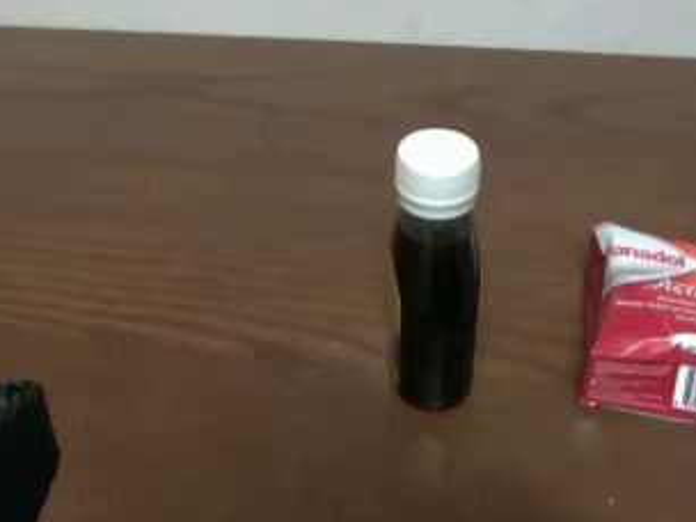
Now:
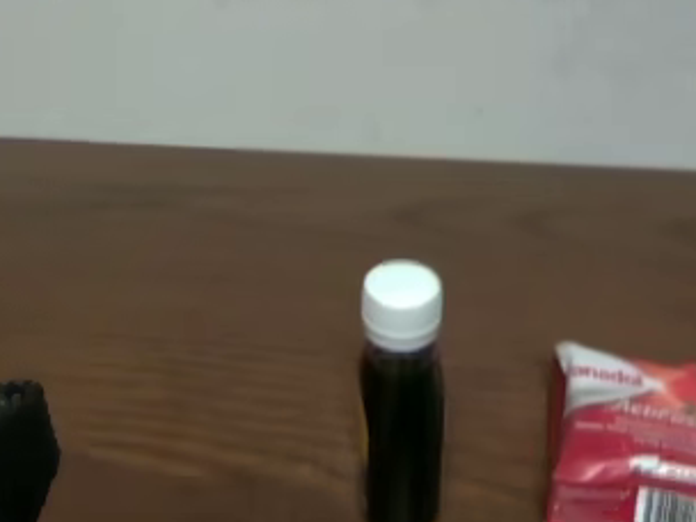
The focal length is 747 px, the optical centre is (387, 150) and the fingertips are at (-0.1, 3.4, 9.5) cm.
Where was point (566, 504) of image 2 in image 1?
[604, 380]
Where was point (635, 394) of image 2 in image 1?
[677, 274]
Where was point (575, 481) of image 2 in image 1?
[614, 357]
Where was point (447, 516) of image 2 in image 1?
[480, 391]
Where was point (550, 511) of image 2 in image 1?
[587, 387]
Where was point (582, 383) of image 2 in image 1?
[622, 262]
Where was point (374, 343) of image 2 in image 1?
[409, 211]
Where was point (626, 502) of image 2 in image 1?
[666, 378]
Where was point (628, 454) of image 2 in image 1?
[670, 331]
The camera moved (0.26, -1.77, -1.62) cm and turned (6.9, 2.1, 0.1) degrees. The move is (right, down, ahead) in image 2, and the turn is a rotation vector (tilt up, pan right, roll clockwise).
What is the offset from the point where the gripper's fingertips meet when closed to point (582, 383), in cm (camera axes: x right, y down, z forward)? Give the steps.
Match in image 1: (622, 262)
Lens distortion: small
Corrected for the turn = (622, 262) rotated by (-6.9, -2.1, -0.1) degrees = (598, 354)
Disparity in y = 354 - 383 = -29 px
Pixels from centre = 354 - 150 = 204 px
Depth = (focal length · move down - pixels from centre · move ahead) / disparity = (747 · (-1.77) - 204 · (-1.62)) / (-29) = (-1322.19 - (-330.48)) / (-29) = -991.71 / (-29) = 34.2 cm
Right of the camera = (x - centre x) · depth / focal length = (582 - 387) · 34.2 / 747 = 8.9 cm
Down from the camera = (y - centre y) · depth / focal length = (383 - 150) · 34.2 / 747 = 10.7 cm
Offset = (right, down, depth) - fingertips = (8.9, 10.7, 34.2) - (-0.1, 3.4, 9.5) = (9.0, 7.3, 24.7) cm
If I closed now, would that point be between the fingertips? no
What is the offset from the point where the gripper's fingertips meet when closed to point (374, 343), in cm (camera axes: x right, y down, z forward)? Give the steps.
Match in image 1: (409, 211)
Lens distortion: small
Corrected for the turn = (409, 211) rotated by (-6.9, -2.1, -0.1) degrees = (382, 303)
Disparity in y = 303 - 343 = -40 px
Pixels from centre = 303 - 150 = 153 px
Depth = (focal length · move down - pixels from centre · move ahead) / disparity = (747 · (-1.77) - 153 · (-1.62)) / (-40) = (-1322.19 - (-247.86)) / (-40) = -1074.33 / (-40) = 26.9 cm
Right of the camera = (x - centre x) · depth / focal length = (374 - 387) · 26.9 / 747 = -0.5 cm
Down from the camera = (y - centre y) · depth / focal length = (343 - 150) · 26.9 / 747 = 7.0 cm
Offset = (right, down, depth) - fingertips = (-0.5, 7.0, 26.9) - (-0.1, 3.4, 9.5) = (-0.4, 3.6, 17.4) cm
If I closed now, would that point be between the fingertips? no
